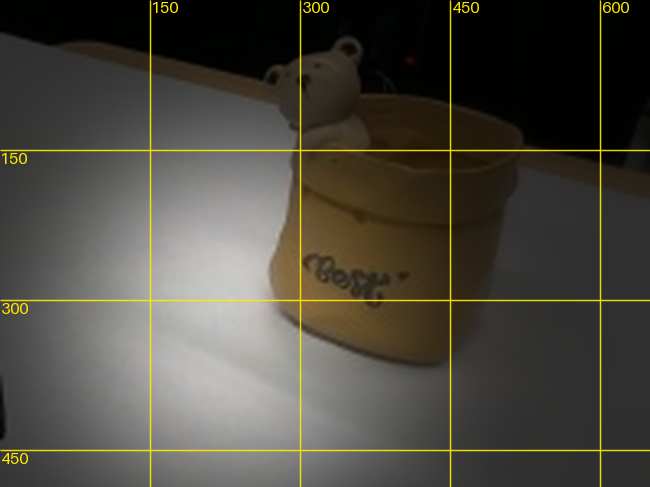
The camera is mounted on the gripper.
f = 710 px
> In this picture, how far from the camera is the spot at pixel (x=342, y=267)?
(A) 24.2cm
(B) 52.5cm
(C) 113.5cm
(A) 24.2cm
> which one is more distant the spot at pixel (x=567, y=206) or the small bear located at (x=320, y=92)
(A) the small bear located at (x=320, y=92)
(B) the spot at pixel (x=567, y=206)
(B) the spot at pixel (x=567, y=206)
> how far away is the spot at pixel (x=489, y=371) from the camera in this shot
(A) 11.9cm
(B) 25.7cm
(B) 25.7cm
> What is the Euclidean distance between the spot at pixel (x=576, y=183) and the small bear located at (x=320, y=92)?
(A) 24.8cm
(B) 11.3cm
(A) 24.8cm
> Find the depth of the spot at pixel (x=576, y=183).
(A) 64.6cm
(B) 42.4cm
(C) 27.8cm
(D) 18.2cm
(B) 42.4cm
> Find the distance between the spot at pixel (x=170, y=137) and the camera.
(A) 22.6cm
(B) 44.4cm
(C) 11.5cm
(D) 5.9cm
(B) 44.4cm
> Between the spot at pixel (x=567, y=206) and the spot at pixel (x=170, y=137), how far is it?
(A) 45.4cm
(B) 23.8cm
(B) 23.8cm
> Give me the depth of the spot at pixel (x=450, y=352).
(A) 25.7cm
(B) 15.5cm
(A) 25.7cm
